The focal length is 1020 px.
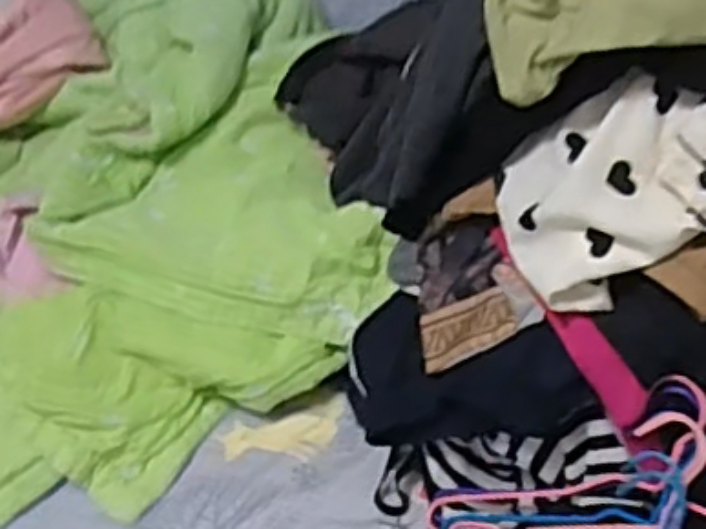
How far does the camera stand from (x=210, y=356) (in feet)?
3.573

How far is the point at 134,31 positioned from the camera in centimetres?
141.2

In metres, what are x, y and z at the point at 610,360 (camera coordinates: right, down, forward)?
(0.199, 0.074, 0.768)

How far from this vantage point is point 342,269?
106.8 cm

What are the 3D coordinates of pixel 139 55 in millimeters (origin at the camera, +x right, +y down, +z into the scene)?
(-247, -262, 1411)

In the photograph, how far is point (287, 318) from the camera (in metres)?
1.079

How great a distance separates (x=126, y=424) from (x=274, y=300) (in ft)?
0.590

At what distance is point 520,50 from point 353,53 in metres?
0.530

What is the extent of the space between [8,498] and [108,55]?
607 millimetres

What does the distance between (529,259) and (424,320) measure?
0.476ft

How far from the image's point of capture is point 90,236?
1161 mm

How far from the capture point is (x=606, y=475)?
0.820 metres

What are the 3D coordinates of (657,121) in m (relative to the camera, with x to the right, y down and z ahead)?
(0.222, -0.106, 0.720)

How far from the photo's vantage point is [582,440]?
0.835 m

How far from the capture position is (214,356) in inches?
42.75

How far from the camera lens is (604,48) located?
693mm

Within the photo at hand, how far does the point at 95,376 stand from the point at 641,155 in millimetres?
601
